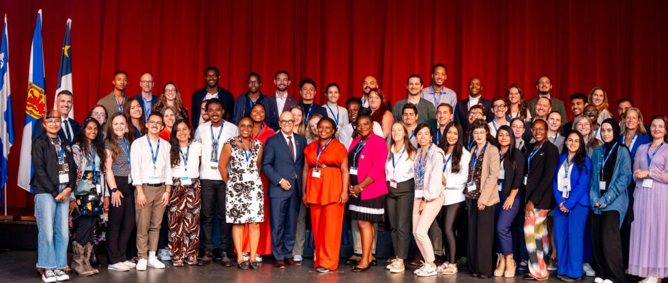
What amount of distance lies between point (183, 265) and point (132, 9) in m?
4.16

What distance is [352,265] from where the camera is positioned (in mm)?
6223

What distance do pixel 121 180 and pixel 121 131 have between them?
1.44 feet

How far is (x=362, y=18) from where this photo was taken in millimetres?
8732

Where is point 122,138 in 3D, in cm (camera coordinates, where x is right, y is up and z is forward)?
(-194, 3, 579)

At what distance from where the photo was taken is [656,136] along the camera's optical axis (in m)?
5.55

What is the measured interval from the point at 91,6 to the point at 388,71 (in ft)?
13.6

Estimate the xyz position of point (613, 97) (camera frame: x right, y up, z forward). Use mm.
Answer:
(3785, 595, 8517)

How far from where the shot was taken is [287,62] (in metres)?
8.78

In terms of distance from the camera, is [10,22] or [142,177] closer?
[142,177]

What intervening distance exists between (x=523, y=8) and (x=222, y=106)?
15.1ft

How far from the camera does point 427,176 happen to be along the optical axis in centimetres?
572

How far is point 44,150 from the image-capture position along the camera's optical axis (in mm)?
5255

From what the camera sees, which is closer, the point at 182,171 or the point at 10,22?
the point at 182,171

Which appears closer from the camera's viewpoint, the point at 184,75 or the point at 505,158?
the point at 505,158

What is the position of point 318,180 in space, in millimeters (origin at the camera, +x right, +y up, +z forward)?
(-140, -359, 5880)

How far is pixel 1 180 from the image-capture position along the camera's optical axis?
668 cm

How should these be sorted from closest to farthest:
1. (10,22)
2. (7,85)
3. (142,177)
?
1. (142,177)
2. (7,85)
3. (10,22)

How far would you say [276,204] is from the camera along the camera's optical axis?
19.7 ft

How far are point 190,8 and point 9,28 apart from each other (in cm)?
240

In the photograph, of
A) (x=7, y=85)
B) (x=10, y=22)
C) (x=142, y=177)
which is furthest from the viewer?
(x=10, y=22)

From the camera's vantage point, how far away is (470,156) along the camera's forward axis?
229 inches

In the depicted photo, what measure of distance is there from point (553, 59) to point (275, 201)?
4.68m
